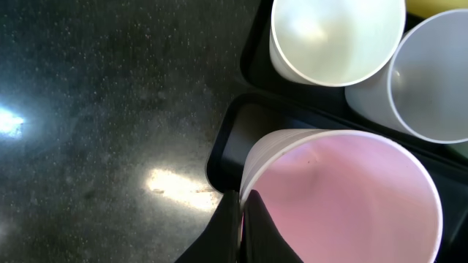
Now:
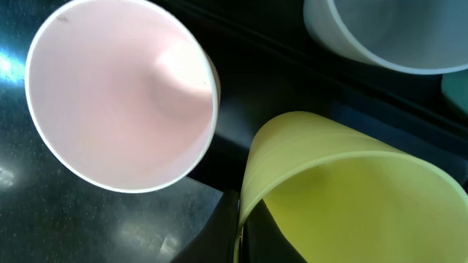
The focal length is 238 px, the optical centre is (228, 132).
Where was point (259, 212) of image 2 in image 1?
on the gripper
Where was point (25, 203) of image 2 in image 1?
[117, 250]
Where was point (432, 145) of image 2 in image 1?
[448, 180]
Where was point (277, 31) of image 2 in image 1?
[328, 104]
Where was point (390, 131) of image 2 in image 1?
hidden
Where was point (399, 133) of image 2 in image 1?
hidden
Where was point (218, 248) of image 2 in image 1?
on the gripper
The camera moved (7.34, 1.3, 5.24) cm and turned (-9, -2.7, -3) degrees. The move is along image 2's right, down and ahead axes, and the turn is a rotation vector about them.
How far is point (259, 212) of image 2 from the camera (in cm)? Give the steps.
In image 1: it moves with the camera, so can't triangulate
Estimated depth ≈ 7.6 cm
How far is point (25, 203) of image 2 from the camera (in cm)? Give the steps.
In image 1: (117, 250)
Lens distortion: small
Without the rotation = (117, 250) rotated by (9, 2.7, 3) degrees = (132, 200)
Parallax in x = 132 − 25 = 107 px
Pixels from centre = 132 − 228 = -96 px
Depth = (focal length × move right − pixels from centre × move ahead) / parallax = (238 × 7.34 − (-96) × 5.24) / 107 = (1746.92 − (-503.04)) / 107 = 2249.96 / 107 = 21.0 cm
